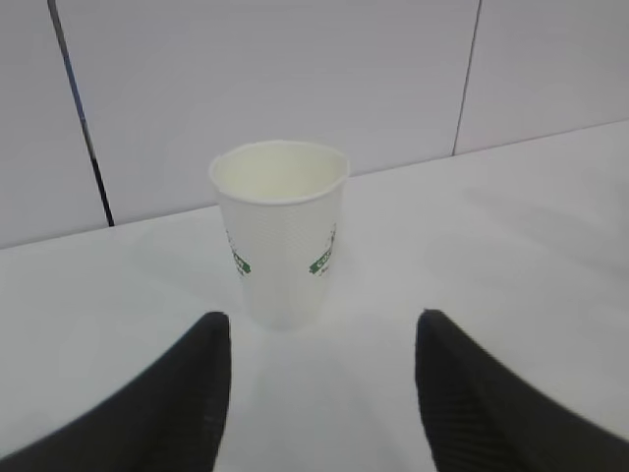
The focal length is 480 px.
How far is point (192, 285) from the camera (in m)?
0.420
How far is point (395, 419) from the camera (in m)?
0.302
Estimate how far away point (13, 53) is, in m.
0.393
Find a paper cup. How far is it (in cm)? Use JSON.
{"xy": [278, 187], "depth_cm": 37.6}
